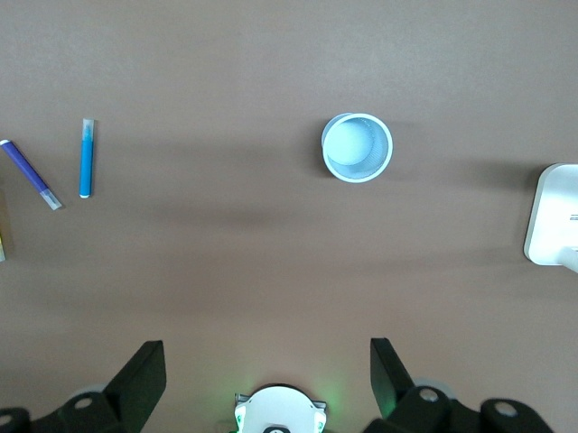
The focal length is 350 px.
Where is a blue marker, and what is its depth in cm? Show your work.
Position in the image: (85, 189)
Edges: (84, 198), (88, 119)
Size in the image = sqrt((88 - 84)^2 + (198 - 119)^2) = 79 px
True size: about 12.9 cm
Depth = focal length * true size / size in the image = 350 * 12.9 / 79 = 57.2 cm
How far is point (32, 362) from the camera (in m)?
0.722
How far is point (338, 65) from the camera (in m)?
0.506
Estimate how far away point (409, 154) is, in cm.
54.2
